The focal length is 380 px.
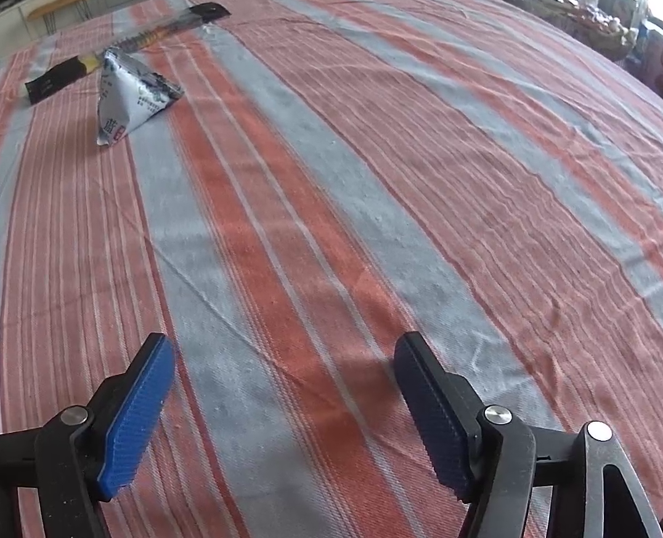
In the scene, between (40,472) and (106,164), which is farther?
(106,164)

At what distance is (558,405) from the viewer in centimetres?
11.3

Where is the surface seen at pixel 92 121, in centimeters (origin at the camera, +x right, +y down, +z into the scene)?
(-16.2, -10.0, 20.7)

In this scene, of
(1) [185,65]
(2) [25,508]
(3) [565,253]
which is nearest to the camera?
(2) [25,508]

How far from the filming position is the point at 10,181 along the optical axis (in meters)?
0.173

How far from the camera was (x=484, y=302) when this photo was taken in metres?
0.137

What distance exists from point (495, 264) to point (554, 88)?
0.687 feet

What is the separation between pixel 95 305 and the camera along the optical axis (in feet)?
0.426

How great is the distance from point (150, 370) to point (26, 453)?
42 mm

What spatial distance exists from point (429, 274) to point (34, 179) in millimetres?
225

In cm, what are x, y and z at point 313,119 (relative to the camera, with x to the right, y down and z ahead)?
(-0.9, -8.4, 20.2)

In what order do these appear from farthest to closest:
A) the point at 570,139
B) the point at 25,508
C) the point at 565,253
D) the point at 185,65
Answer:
the point at 185,65 → the point at 570,139 → the point at 565,253 → the point at 25,508

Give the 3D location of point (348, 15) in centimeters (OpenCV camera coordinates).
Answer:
(2.5, -24.8, 31.5)

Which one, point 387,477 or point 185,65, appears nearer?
point 387,477

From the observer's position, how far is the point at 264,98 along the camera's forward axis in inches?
8.50

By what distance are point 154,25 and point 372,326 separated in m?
0.351

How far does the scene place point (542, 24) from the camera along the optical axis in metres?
0.361

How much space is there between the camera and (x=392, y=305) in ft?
0.447

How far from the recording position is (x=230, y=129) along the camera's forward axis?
0.196 meters

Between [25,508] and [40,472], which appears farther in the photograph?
[25,508]

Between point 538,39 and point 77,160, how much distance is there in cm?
45.4

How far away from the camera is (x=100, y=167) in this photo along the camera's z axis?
0.585 ft

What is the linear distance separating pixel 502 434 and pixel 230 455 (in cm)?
7.7
